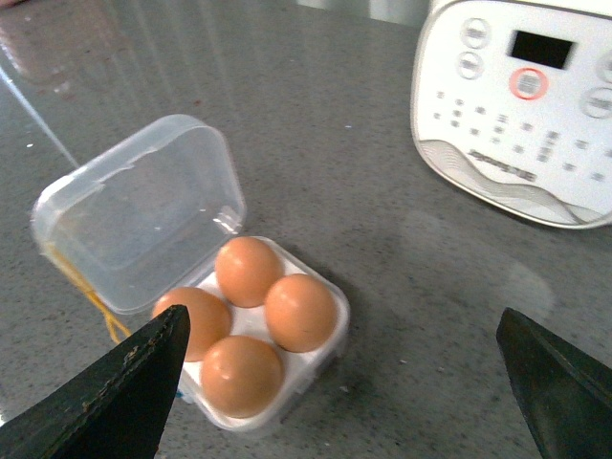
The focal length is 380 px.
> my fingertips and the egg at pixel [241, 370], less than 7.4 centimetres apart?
nope
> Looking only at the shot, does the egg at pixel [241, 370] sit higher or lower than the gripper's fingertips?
lower
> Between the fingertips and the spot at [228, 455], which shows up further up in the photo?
the fingertips
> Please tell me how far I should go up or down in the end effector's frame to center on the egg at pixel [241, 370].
down by 8.0 centimetres
